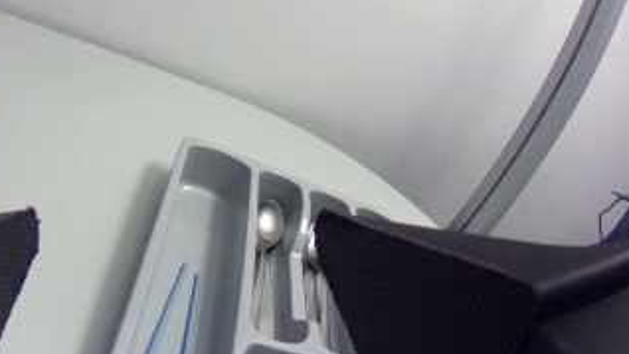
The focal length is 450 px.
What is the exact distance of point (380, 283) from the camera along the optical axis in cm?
8.1

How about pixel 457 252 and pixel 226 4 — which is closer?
pixel 457 252

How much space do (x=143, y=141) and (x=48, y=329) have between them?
1.010 ft

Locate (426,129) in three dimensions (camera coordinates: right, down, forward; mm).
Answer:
(236, -90, 919)

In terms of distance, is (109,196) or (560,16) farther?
(560,16)

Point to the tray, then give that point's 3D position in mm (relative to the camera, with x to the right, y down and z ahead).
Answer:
(143, 275), at (-124, 78, 317)

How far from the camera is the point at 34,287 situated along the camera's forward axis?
30.0 cm

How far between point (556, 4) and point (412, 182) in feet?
1.646

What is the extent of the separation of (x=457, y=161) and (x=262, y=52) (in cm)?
50.1

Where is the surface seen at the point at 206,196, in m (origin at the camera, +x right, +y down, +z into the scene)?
(-0.124, 0.024, 0.513)

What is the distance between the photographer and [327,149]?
0.798m

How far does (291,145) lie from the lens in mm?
739

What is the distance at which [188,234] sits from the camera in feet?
1.478

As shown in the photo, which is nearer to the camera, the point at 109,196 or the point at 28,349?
the point at 28,349

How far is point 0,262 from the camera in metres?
0.071

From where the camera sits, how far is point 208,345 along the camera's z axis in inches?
13.93

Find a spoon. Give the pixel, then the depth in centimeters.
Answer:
[269, 248], 48.9 centimeters

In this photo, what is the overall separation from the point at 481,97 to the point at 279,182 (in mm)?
571

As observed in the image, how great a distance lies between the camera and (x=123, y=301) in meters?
0.342
